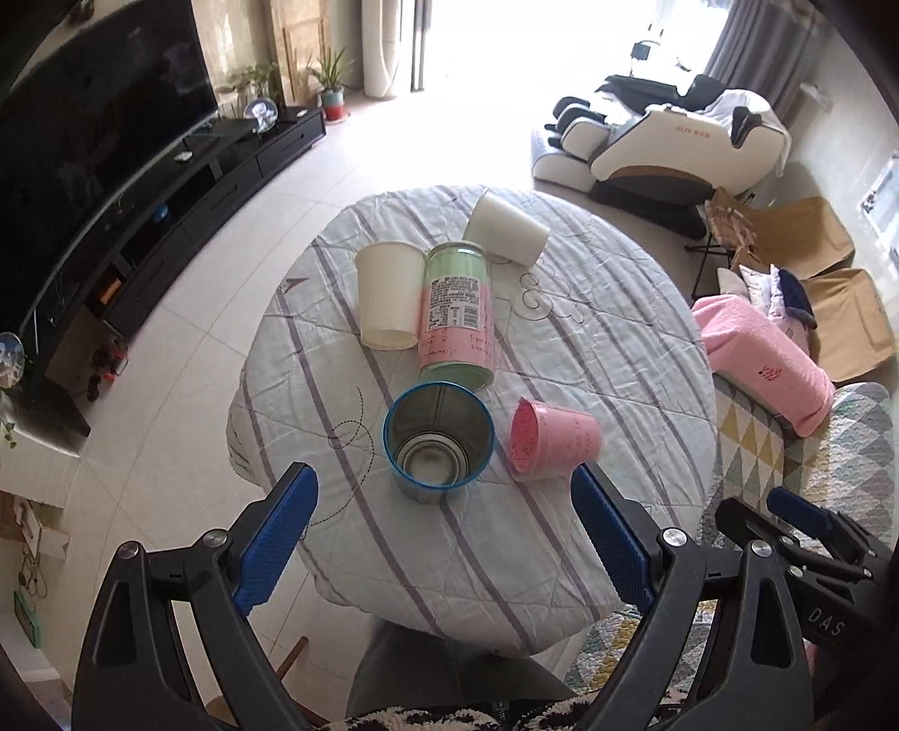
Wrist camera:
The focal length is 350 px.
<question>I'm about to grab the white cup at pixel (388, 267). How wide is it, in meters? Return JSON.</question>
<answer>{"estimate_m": 0.058}</answer>
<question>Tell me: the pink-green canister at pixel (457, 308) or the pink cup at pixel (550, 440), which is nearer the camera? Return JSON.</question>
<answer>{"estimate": "pink cup"}</answer>
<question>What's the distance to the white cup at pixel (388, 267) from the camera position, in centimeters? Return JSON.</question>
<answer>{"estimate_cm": 30.2}</answer>
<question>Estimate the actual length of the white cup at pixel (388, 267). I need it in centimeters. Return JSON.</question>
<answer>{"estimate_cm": 10.2}</answer>
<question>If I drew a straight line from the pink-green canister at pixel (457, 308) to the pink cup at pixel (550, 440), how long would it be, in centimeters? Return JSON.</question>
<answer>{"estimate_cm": 13.2}</answer>
